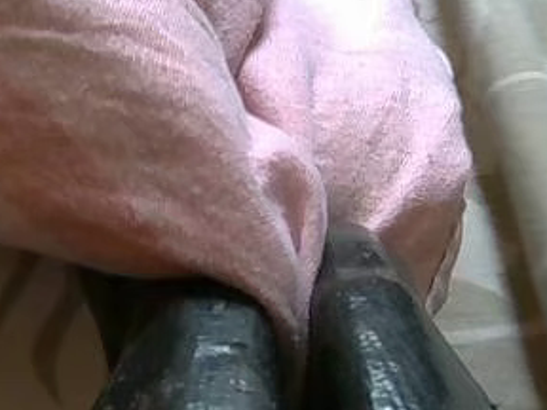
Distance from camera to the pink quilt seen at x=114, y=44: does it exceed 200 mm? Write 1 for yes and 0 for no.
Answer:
0
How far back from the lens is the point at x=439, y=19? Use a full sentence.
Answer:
The distance from the camera to the point at x=439, y=19 is 252 mm.
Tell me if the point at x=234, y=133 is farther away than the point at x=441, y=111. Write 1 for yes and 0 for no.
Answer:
0
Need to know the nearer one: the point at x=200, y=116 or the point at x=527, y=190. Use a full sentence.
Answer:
Between the point at x=200, y=116 and the point at x=527, y=190, the one more in the foreground is the point at x=200, y=116.
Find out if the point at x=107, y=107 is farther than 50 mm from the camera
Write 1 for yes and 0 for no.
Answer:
1
